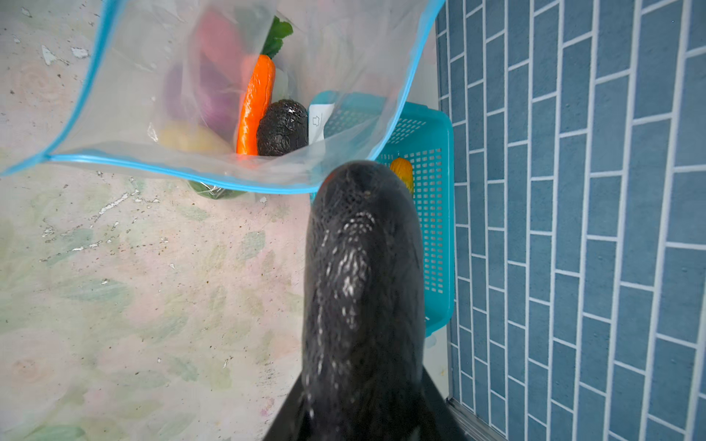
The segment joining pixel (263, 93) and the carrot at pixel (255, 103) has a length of 1.6 centimetres.
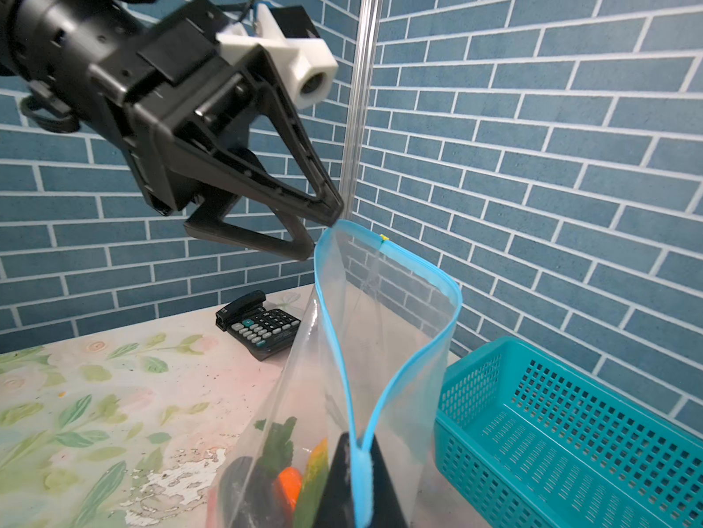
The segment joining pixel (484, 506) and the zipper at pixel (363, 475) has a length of 36.1 centimetres.
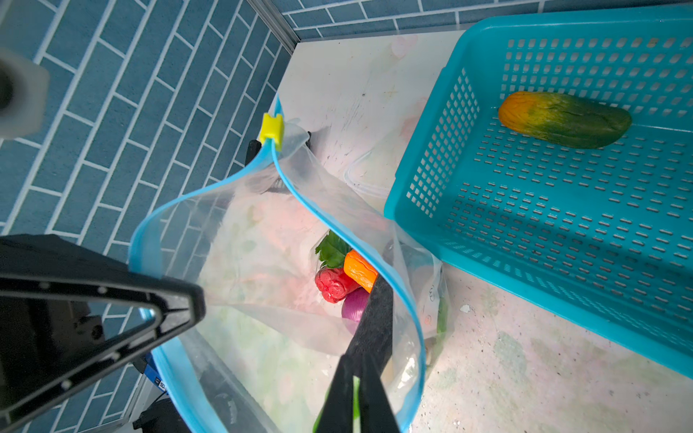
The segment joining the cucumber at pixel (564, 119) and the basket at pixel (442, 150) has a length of 13.0 centimetres.
